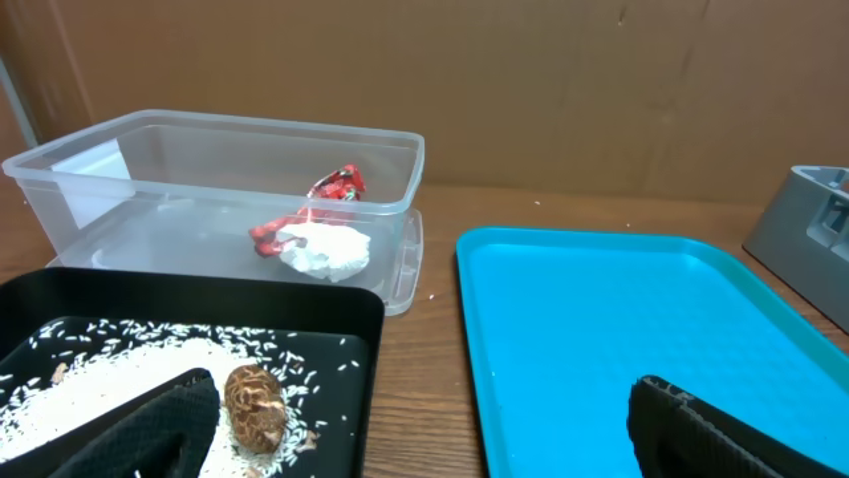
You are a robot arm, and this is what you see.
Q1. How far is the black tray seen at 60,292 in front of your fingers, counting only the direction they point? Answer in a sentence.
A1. The along-axis distance from the fingertips to the black tray seen at 60,292 works out to 20.0 cm.

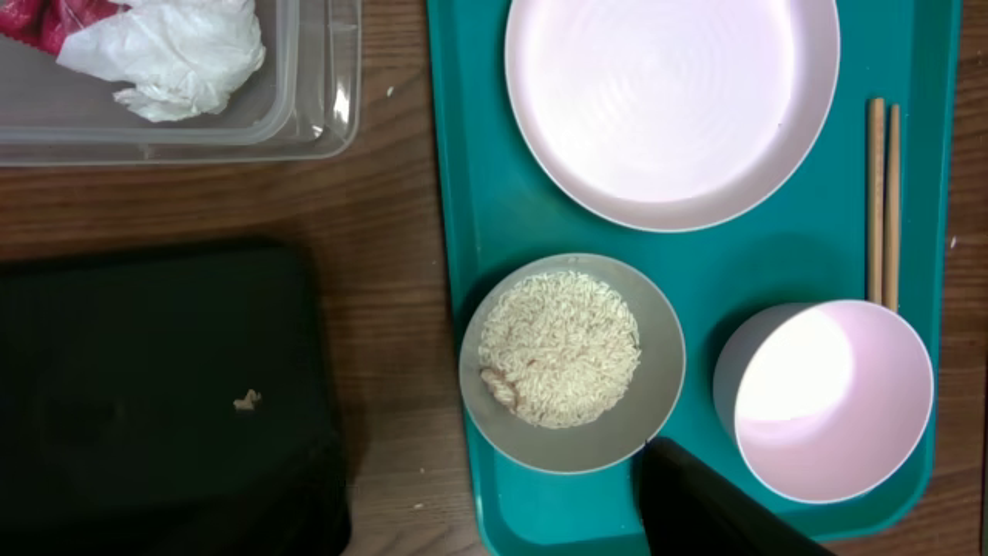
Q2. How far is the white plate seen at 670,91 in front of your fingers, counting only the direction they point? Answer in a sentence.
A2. The along-axis distance from the fingertips to the white plate seen at 670,91 works out to 23.7 cm.

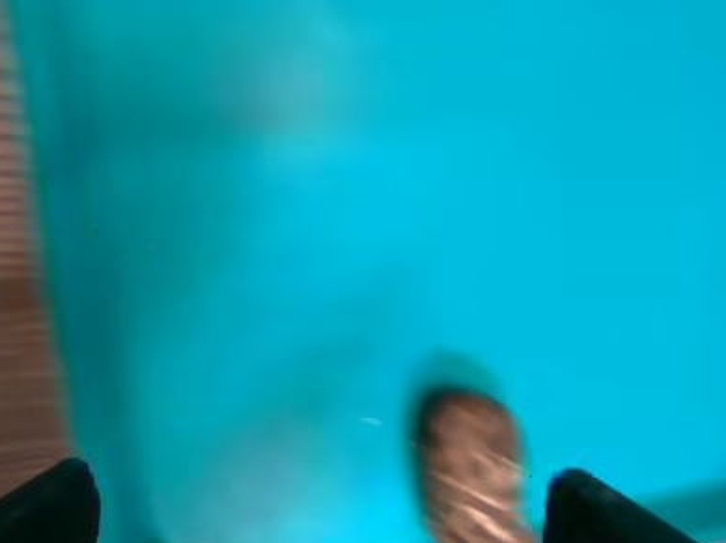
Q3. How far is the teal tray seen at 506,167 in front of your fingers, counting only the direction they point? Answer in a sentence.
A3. The along-axis distance from the fingertips to the teal tray seen at 506,167 works out to 12.4 cm.

